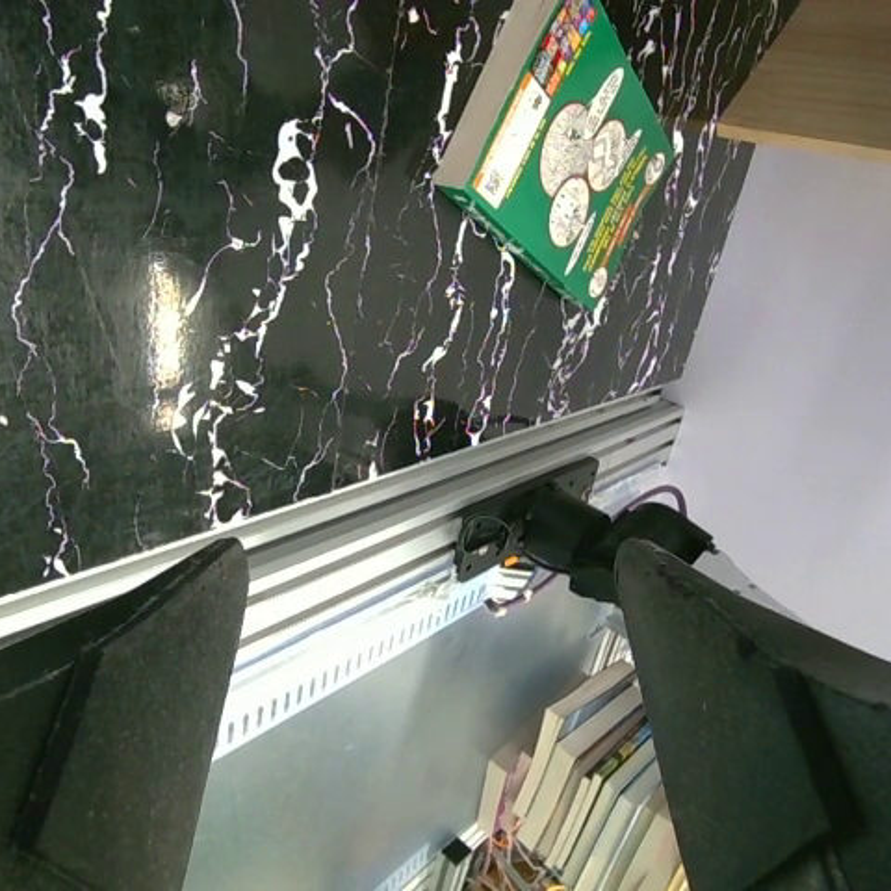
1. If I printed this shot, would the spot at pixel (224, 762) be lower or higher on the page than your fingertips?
lower
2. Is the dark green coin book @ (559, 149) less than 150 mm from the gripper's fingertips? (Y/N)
N
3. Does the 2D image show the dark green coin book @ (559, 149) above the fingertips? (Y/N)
Y
